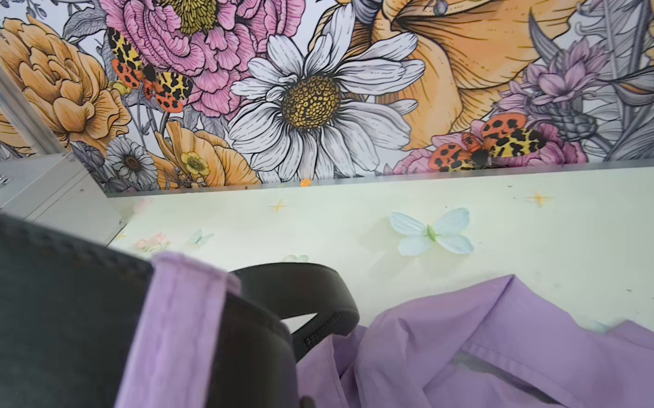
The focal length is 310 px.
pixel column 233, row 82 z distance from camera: 519 mm.
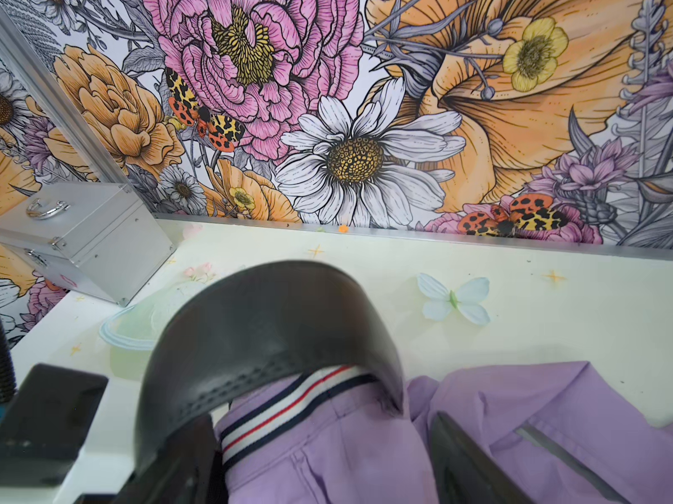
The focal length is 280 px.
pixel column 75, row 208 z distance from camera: 477 mm.
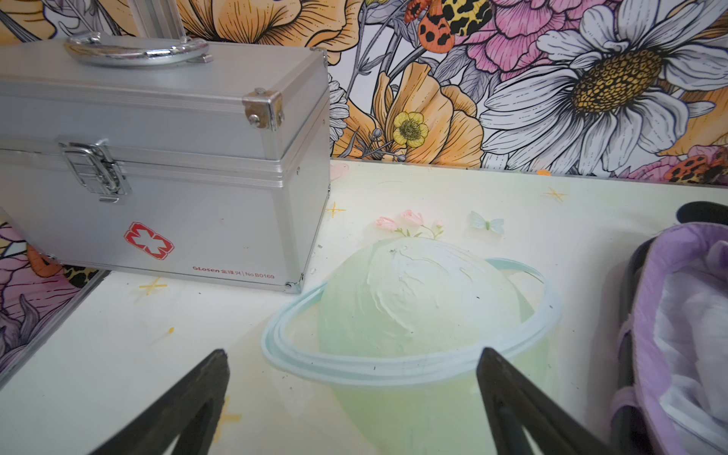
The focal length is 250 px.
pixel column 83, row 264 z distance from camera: 217 mm.
